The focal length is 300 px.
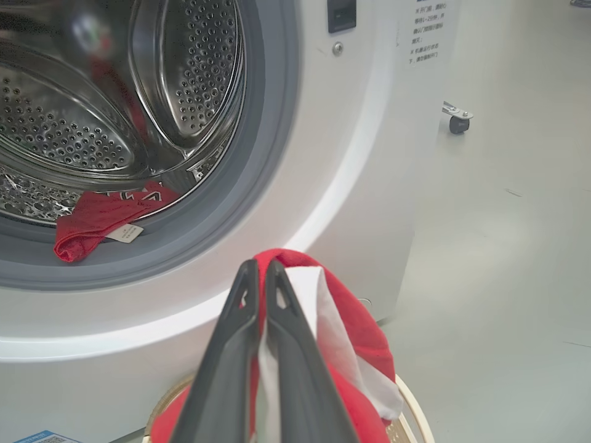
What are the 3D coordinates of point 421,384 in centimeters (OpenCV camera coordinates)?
(19.8, 25.8, 48.1)

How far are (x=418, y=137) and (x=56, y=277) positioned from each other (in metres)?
0.323

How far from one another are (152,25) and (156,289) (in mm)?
376

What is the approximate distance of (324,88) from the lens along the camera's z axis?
21.8 centimetres

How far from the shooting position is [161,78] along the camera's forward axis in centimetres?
44.9

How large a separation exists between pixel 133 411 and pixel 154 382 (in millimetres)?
63

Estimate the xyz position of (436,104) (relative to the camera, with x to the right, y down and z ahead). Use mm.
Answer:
(113, -94, 260)

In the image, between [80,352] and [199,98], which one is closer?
[80,352]

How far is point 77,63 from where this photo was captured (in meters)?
0.390

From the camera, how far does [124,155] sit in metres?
0.489

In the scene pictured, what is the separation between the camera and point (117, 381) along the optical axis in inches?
11.22

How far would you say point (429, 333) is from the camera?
55.9 cm

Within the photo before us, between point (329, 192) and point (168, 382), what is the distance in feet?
0.885

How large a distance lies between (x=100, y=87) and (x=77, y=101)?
0.043m

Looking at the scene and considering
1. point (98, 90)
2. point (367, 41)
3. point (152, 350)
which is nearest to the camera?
point (367, 41)

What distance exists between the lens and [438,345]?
0.542 metres

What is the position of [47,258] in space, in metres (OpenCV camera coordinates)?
(-0.204, 0.030, 0.220)

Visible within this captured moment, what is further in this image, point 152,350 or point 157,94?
point 157,94

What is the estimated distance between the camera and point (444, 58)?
235 millimetres

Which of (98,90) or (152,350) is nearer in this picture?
(152,350)

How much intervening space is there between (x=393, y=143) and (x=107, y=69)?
411 millimetres

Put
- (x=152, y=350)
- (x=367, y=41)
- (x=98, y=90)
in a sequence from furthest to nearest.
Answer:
1. (x=98, y=90)
2. (x=152, y=350)
3. (x=367, y=41)

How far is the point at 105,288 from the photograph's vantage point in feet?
0.769
